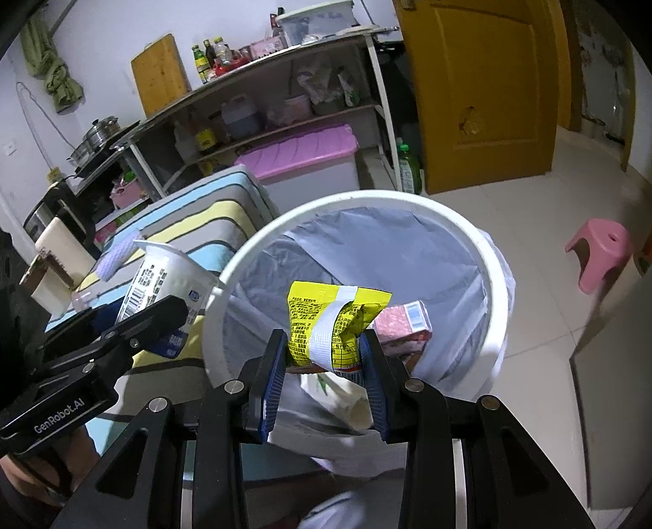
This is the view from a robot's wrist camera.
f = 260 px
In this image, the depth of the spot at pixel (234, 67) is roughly 671 mm.
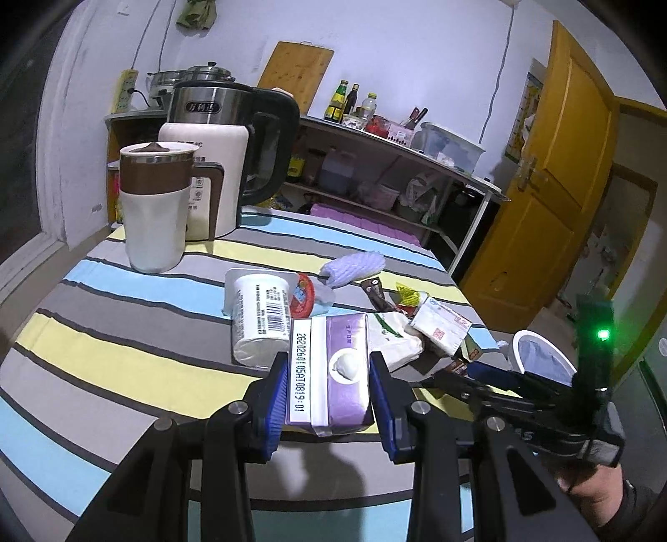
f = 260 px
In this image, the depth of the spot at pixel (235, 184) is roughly 302 mm.
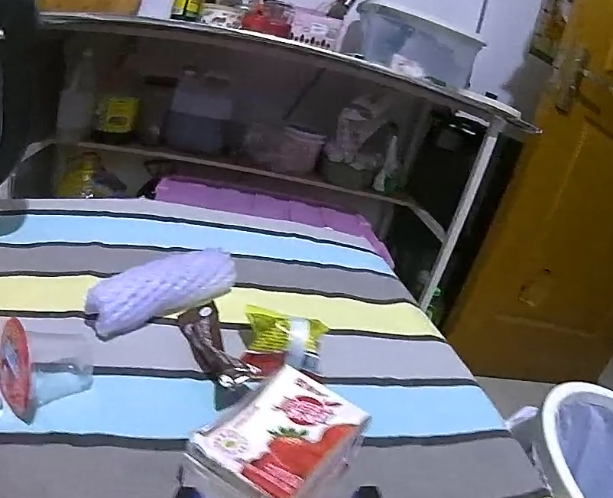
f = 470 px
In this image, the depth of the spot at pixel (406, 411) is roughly 257 mm.
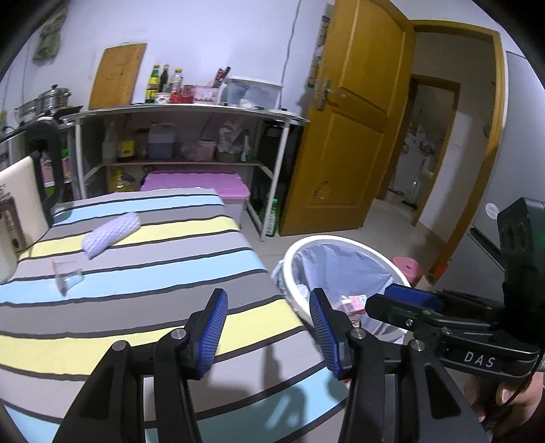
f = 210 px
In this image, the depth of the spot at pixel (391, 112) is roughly 1069 mm.
